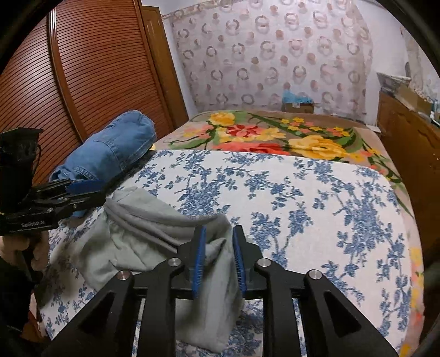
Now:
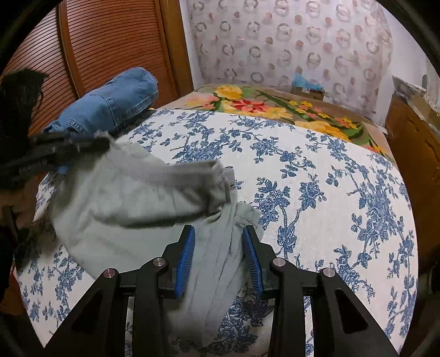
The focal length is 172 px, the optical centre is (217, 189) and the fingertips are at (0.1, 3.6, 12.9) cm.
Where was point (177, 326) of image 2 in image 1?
[194, 337]
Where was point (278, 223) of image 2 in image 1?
[271, 250]
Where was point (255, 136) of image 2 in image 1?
[248, 173]
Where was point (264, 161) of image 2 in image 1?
[256, 196]
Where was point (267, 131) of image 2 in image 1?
[258, 165]
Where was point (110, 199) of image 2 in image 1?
[125, 243]
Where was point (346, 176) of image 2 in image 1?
[332, 197]
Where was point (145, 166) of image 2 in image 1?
[153, 212]
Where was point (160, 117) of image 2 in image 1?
[161, 159]
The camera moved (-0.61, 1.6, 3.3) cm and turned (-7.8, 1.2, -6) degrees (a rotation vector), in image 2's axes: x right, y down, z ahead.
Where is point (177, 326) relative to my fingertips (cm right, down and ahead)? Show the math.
Match in image 1: (194, 337)
Lens distortion: too large to triangulate
Depth ≈ 8.3 cm
Right of the camera ≈ -2.7 cm
Down from the camera ≈ 8.9 cm
From the fingertips = (right, down, depth) - fingertips = (-2.7, 8.9, 8.3) - (0.1, 3.6, 12.9) = (-2.8, 5.3, -4.6) cm
Between the fingers? no
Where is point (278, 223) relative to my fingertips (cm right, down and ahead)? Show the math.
Match in image 1: (271, 250)
Lens distortion: small
Without the rotation = (271, 250) rotated by (7.8, -1.2, 6) degrees = (260, 229)
Parallax in x = 260 - 278 = -18 px
Pixels from centre = 260 - 217 = 43 px
Depth = (focal length · move right - pixels from centre · move ahead) / parallax = (172 · (-0.61) - 43 · 3.3) / (-18) = (-104.92 - 141.9) / (-18) = -246.82 / (-18) = 13.7 cm
Right of the camera ≈ 5.1 cm
Down from the camera ≈ 2.9 cm
From the fingertips = (right, down, depth) - fingertips = (5.1, 2.9, 13.7) - (0.1, 3.6, 12.9) = (5.0, -0.7, 0.8) cm
Between the fingers? maybe
